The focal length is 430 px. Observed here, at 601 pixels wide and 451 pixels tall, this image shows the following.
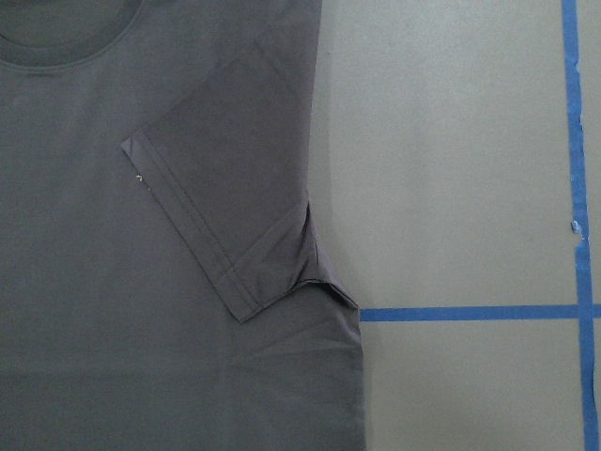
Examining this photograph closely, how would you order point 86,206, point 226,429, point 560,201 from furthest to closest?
point 86,206, point 226,429, point 560,201

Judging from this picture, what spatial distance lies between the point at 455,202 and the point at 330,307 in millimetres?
122

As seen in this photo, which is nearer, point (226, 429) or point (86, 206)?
point (226, 429)

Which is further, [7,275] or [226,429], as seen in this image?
[7,275]

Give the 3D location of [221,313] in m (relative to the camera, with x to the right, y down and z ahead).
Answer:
(-0.063, 0.070, 0.339)

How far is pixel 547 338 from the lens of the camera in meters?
0.31

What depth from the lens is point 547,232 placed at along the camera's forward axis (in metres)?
0.31

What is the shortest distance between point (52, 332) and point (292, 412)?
207mm

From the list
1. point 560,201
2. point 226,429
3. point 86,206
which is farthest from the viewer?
point 86,206

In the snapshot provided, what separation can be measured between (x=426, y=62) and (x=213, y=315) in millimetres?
253

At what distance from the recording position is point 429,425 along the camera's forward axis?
12.54 inches

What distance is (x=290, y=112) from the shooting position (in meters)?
0.34

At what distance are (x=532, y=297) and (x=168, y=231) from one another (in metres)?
0.28

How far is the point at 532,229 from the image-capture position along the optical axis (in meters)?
0.31

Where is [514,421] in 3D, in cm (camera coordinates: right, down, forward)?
(15.3, 14.2, 31.1)

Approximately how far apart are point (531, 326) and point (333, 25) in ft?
0.88

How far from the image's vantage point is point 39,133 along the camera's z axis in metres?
0.36

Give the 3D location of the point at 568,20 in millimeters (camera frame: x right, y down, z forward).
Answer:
(194, -149, 314)

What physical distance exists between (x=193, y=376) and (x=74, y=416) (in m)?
0.11

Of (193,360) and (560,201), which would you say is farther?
(193,360)

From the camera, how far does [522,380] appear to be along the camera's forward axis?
1.022ft

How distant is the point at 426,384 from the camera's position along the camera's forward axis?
0.32 meters

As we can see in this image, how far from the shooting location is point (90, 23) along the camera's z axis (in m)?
0.36
